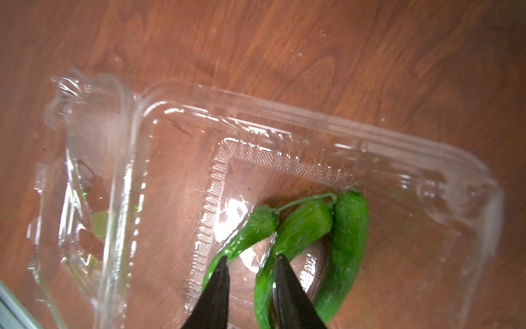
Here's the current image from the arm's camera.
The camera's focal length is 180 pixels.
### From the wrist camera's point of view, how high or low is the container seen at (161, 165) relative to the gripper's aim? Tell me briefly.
Target offset 2.4 cm up.

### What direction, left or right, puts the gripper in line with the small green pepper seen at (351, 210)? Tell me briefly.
Right, that's it.

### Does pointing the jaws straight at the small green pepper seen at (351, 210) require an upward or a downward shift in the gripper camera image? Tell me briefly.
Go up to aim at the small green pepper seen at (351, 210).

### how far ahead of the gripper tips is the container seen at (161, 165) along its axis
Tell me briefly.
About 6.0 cm, forward only.

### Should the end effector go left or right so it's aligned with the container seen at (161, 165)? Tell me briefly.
It's left for the container seen at (161, 165).

